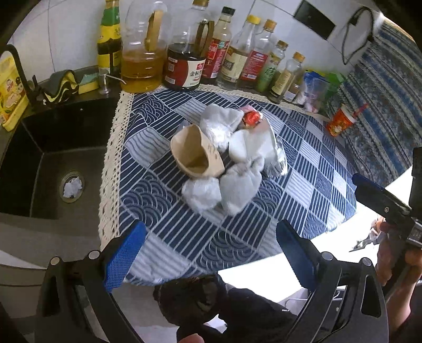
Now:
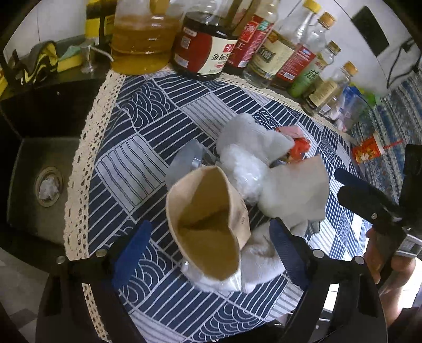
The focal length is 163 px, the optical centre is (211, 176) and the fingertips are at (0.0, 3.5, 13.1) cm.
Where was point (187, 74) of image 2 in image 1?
[175, 89]
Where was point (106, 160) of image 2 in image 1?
[131, 140]
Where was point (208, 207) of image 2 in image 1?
[193, 149]
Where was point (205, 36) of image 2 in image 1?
[182, 61]
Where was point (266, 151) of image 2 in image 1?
[227, 120]
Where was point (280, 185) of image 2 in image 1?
[241, 140]
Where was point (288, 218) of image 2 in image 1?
[249, 158]
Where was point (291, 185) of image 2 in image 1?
[249, 140]
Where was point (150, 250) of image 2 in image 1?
[162, 189]
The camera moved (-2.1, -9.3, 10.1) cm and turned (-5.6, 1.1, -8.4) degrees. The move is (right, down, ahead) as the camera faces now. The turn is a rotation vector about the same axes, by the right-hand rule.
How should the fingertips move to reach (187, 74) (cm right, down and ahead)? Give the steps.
In image 1: (175, 89)
Lens distortion: too large to triangulate
Depth by eye ≈ 24.4 cm
Right of the camera ≈ -4.3 cm
Down from the camera ≈ -17.8 cm
From the fingertips = (right, down, depth) - fingertips = (-4.3, -17.8, 24.4) - (0.0, 3.5, 13.1) = (-4.3, -21.3, 11.3) cm
Would closing now pinch that exact spot? no
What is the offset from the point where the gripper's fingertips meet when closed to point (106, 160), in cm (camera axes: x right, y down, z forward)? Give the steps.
In image 1: (131, 140)
Lens distortion: too large to triangulate
Depth by eye ≈ 15.8 cm
Right of the camera ≈ -12.1 cm
Down from the camera ≈ -1.8 cm
From the fingertips = (right, down, depth) - fingertips = (-12.1, -1.8, 15.8) - (0.0, 3.5, 13.1) = (-12.1, -5.3, 2.7) cm
Would closing now pinch that exact spot? no
